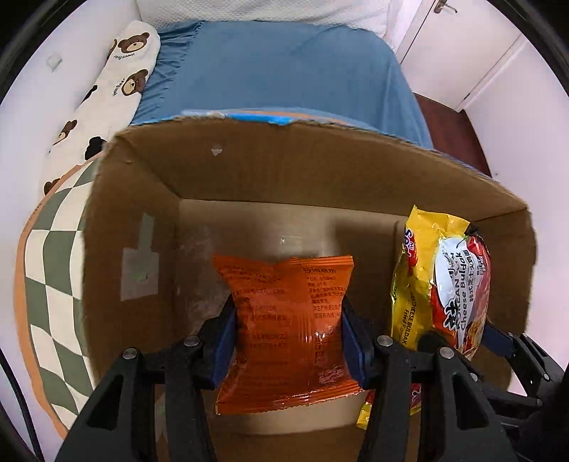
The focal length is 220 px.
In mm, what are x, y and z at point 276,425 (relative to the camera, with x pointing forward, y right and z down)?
(162, -10, 188)

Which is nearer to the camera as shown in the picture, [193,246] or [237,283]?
[237,283]

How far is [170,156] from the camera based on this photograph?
10.9 cm

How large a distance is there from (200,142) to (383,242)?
0.561 feet

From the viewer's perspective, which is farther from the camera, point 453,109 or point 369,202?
point 453,109

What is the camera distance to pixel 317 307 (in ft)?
0.310

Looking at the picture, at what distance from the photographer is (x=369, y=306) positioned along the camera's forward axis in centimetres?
18.3

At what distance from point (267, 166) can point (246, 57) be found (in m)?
0.911

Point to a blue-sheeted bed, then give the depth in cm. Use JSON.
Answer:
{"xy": [285, 71], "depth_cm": 66.0}

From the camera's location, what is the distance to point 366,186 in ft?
0.469

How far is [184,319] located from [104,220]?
114mm

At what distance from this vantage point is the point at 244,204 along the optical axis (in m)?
0.183

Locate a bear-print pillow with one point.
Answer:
(107, 82)

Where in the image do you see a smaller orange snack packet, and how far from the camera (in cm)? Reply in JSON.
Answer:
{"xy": [288, 320], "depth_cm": 9.1}

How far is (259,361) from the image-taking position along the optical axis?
0.283 feet

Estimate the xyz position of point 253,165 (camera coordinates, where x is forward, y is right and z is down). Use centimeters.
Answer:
(12.6, -2.0, -4.5)

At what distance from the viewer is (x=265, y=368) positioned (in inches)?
3.37

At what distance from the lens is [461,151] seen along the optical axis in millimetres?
1214

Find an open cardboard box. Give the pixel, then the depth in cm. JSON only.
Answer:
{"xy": [320, 171], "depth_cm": 13.0}

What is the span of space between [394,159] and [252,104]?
0.686 meters

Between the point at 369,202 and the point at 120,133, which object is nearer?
the point at 120,133

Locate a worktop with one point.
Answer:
(46, 256)
